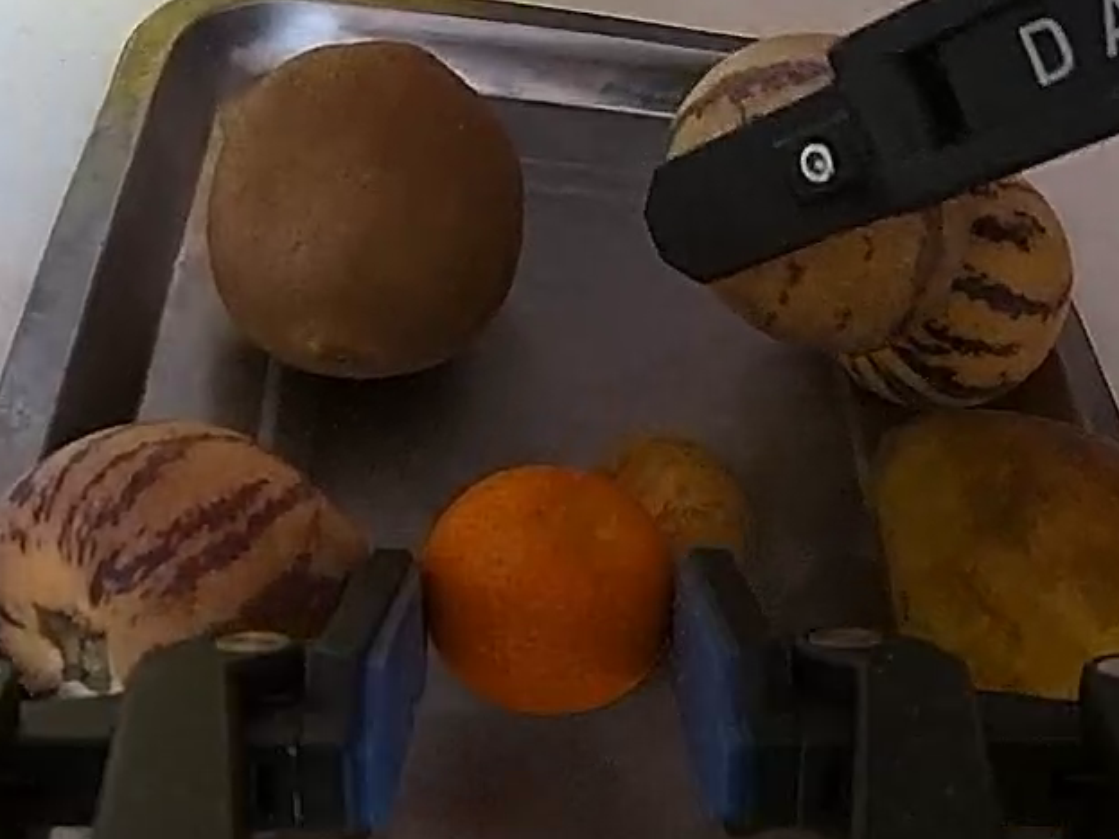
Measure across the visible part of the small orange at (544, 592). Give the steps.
Real span ~ 3.0 cm
Edges: (529, 718), (560, 466)
Apparent span = sqrt((560 - 529)**2 + (718 - 466)**2) = 254 px
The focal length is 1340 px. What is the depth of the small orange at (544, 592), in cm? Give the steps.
Distance = focal length * real span / apparent span = 1340 * 3.0 / 254 = 15.8 cm
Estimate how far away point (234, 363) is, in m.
0.237
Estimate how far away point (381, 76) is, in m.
0.232
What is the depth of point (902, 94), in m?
0.127
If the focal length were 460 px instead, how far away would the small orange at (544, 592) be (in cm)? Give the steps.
Distance = focal length * real span / apparent span = 460 * 3.0 / 254 = 5.4 cm
